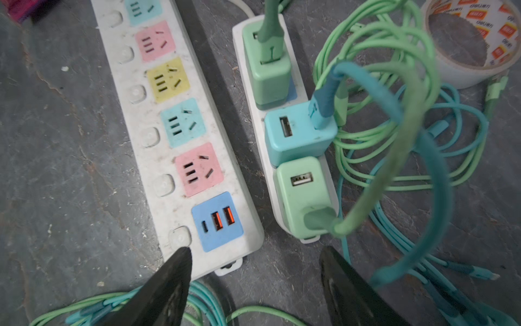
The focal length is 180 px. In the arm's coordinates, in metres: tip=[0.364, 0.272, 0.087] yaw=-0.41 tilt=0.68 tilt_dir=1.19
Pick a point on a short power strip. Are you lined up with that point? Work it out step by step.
Short power strip: pixel (205, 218)
Where the gripper would land if lowered vertically: (258, 242)
Error right in the image ~ -0.043 m
Error up in the image ~ 0.016 m
Image right, in the arm's axes = (cos(yaw), sin(yaw)) = (cos(-0.41), sin(-0.41)) = (0.917, -0.399)
Image up, in the arm's axes = (-sin(yaw), cos(yaw)) = (0.399, 0.917)
Move = error right * image right + error up * image up = -0.043 * (0.917, -0.399) + 0.016 * (0.399, 0.917) = (-0.033, 0.032) m
Target = tip + move = (0.364, 0.272) + (-0.033, 0.032) = (0.331, 0.304) m
Length of the move = sqrt((-0.033)**2 + 0.032**2) = 0.046 m
Lined up (within 0.02 m)? 0.046 >= 0.02, so no
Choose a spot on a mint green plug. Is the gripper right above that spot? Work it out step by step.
Mint green plug: pixel (302, 194)
Where the gripper would land if lowered vertically: (258, 242)
Error right in the image ~ 0.025 m
Error up in the image ~ 0.033 m
Image right, in the arm's axes = (cos(yaw), sin(yaw)) = (cos(-0.41), sin(-0.41)) = (0.917, -0.399)
Image up, in the arm's axes = (-sin(yaw), cos(yaw)) = (0.399, 0.917)
Move = error right * image right + error up * image up = 0.025 * (0.917, -0.399) + 0.033 * (0.399, 0.917) = (0.036, 0.020) m
Target = tip + move = (0.364, 0.272) + (0.036, 0.020) = (0.400, 0.292) m
Length of the move = sqrt(0.036**2 + 0.020**2) = 0.041 m
Lined up (within 0.02 m)? 0.041 >= 0.02, so no
